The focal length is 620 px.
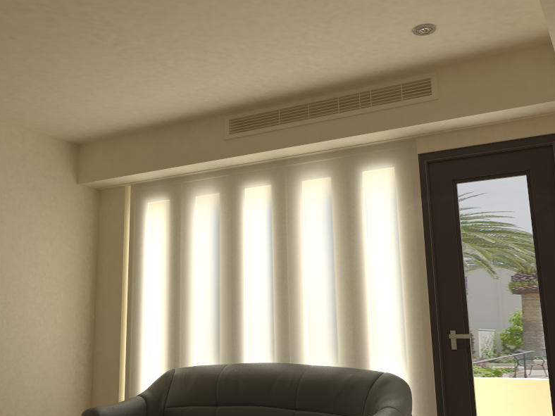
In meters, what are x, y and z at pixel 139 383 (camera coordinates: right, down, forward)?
(-1.26, 1.60, 5.73)

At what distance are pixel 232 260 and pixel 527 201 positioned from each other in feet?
8.01

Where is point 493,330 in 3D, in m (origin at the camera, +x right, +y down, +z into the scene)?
(1.50, 0.85, 4.38)

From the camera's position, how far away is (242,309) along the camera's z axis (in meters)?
5.31

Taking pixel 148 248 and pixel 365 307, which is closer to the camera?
pixel 365 307

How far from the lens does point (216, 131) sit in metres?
5.38

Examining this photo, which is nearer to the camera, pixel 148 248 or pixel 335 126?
pixel 335 126

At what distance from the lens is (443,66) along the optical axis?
4460mm

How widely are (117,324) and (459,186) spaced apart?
11.2 feet

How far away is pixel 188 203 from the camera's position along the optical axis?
18.9 feet

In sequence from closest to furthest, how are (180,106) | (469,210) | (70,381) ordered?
(469,210)
(180,106)
(70,381)

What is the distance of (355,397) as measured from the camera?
4.31 m

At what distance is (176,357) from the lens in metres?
5.57

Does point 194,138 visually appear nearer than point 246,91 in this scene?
No

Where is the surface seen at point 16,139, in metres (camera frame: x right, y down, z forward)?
(-2.32, -0.61, 5.54)

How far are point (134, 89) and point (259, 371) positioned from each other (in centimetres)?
235

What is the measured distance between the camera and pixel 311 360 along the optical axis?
4932mm

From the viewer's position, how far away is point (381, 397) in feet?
13.9

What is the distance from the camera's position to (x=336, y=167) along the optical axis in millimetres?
5076

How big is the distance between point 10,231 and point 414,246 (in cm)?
341

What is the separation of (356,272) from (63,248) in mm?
2825

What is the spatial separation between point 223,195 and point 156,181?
0.82 meters

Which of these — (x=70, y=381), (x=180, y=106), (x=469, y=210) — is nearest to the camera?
(x=469, y=210)
